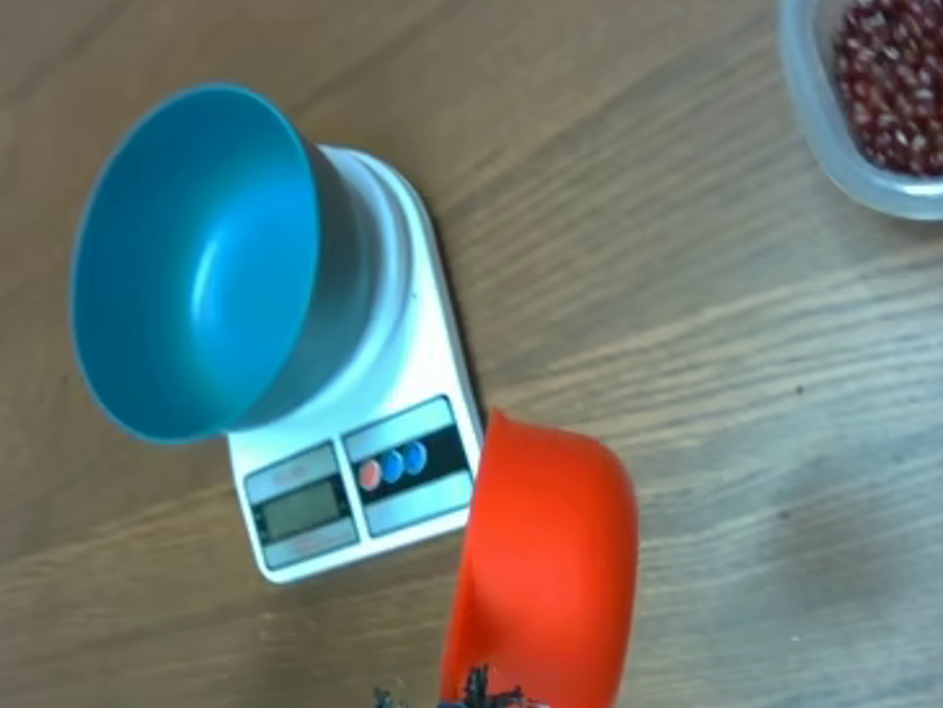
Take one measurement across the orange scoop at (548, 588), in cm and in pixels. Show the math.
Physical span ~ 2.9 cm
Edges: (461, 573), (631, 604)
Apparent span = sqrt((631 - 461)**2 + (604 - 573)**2) = 173 px
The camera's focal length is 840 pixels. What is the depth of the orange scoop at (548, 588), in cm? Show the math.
Depth = focal length * physical span / apparent span = 840 * 2.9 / 173 = 14.1 cm
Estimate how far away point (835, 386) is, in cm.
33.3
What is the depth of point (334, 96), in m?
0.485
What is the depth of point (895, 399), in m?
0.321
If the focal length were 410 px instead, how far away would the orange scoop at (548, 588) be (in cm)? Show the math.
Depth = focal length * physical span / apparent span = 410 * 2.9 / 173 = 6.9 cm
